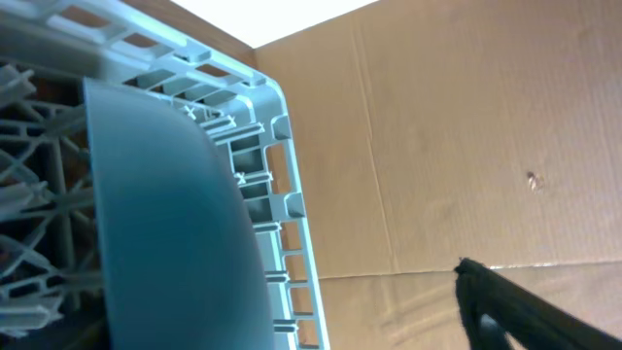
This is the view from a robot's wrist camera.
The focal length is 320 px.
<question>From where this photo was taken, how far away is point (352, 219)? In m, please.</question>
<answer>0.495 metres from the camera.</answer>
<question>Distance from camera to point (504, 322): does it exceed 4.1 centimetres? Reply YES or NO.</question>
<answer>YES.</answer>
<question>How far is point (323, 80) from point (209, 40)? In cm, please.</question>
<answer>My estimate is 17.9 centimetres.</answer>
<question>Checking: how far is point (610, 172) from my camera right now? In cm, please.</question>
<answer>Roughly 36.1 centimetres.</answer>
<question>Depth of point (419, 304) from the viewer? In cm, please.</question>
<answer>Depth: 45.9 centimetres.</answer>
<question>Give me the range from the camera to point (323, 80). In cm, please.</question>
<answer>The depth is 50.5 centimetres.</answer>
